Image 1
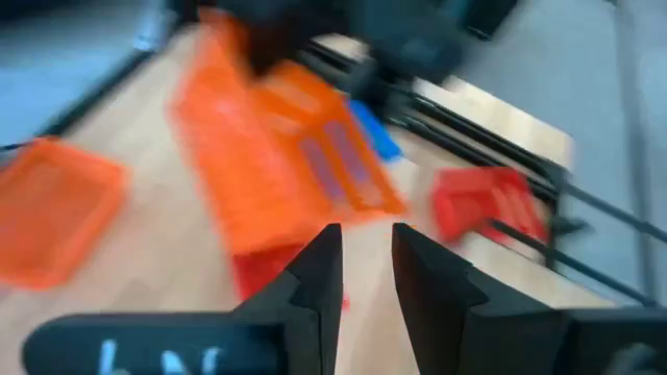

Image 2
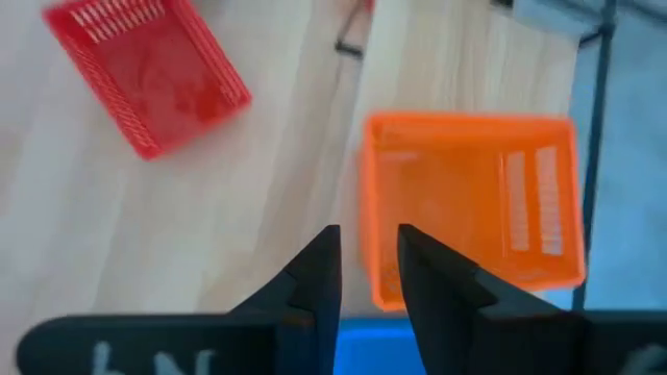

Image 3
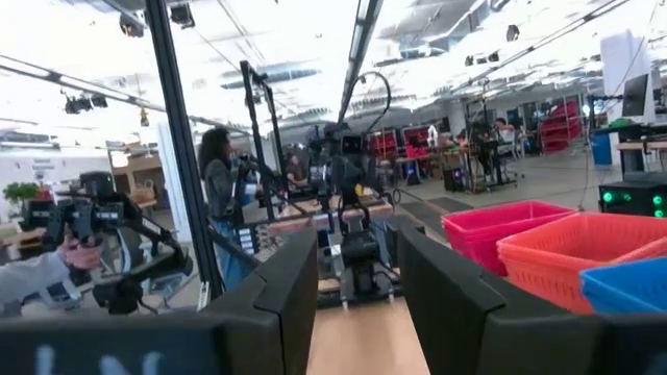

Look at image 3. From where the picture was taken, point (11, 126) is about 408 centimeters away.
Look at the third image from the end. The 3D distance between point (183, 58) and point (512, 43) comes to 238 centimeters.
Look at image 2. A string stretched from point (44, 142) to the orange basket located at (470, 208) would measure 41 centimeters.
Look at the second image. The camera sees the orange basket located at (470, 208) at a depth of 28 centimeters.
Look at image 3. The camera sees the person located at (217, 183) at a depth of 229 centimeters.
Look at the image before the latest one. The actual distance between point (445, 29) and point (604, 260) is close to 183 centimeters.
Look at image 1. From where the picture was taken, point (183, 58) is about 56 centimeters away.
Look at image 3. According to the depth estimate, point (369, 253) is 79 centimeters from the camera.
